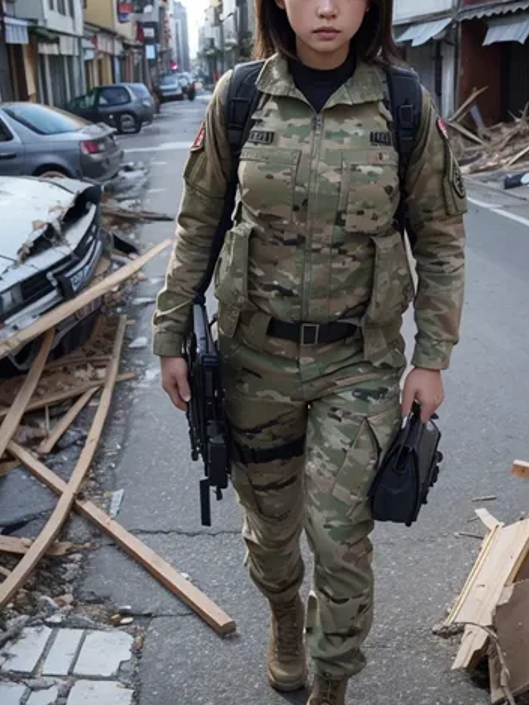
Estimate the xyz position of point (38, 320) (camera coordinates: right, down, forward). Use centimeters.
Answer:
(-125, -18, 497)

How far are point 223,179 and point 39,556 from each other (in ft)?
5.78

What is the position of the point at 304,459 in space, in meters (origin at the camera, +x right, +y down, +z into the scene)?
(0.11, 0.29, 2.40)

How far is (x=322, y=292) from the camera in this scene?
7.08 ft

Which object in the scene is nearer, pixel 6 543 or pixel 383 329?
pixel 383 329

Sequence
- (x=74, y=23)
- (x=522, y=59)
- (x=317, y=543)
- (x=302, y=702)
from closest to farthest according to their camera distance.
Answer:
(x=317, y=543)
(x=302, y=702)
(x=522, y=59)
(x=74, y=23)

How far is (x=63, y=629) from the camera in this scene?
296cm

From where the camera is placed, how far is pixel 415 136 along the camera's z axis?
212 centimetres

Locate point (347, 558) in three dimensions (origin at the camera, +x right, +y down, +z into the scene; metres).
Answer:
(0.21, 0.51, 2.20)

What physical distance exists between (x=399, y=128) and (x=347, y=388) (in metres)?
0.65

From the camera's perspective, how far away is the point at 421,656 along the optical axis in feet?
9.18

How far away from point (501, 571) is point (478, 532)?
0.72 metres

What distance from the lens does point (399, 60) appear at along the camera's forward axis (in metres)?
2.21

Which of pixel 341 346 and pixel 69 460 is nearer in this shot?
pixel 341 346

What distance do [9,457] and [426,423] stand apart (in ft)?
8.74

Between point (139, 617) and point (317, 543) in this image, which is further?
point (139, 617)

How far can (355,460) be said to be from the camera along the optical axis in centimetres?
217

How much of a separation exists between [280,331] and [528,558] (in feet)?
3.91

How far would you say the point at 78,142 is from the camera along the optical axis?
12.0 m

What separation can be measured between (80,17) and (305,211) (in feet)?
119

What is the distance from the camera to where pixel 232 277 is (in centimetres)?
222

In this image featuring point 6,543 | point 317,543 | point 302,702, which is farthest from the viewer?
point 6,543

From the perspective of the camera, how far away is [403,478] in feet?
7.08
